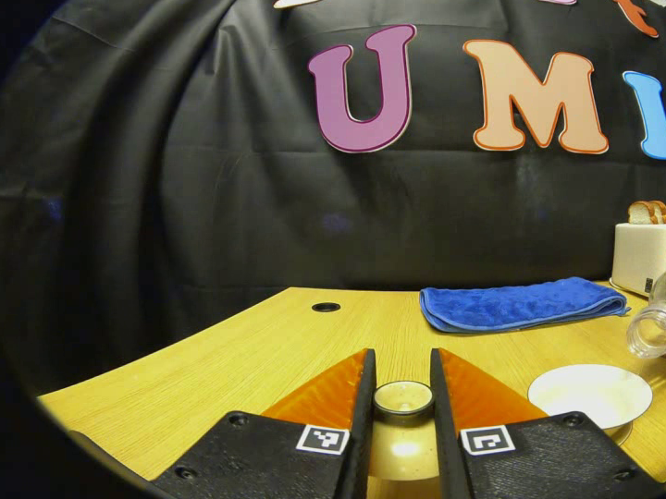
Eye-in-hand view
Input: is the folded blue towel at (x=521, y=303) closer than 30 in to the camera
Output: yes
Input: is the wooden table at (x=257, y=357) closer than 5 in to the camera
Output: no
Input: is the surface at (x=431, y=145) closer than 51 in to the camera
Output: yes
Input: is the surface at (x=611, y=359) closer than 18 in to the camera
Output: yes
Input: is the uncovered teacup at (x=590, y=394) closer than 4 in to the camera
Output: no
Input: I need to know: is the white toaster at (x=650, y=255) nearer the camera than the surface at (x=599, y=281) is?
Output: yes
